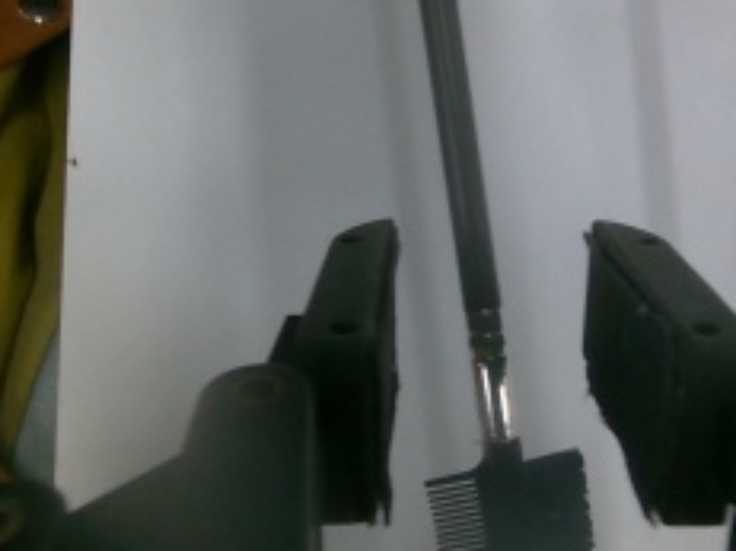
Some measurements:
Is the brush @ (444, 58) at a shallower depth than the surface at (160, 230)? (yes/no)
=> Yes
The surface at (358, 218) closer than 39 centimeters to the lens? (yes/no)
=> Yes
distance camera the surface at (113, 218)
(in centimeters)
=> 18.7 centimeters or so.
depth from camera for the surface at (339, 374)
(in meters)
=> Maybe 0.077 meters.
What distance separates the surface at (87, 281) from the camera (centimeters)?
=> 18.8 centimeters.
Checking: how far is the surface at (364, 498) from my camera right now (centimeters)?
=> About 8.1 centimeters from the camera.
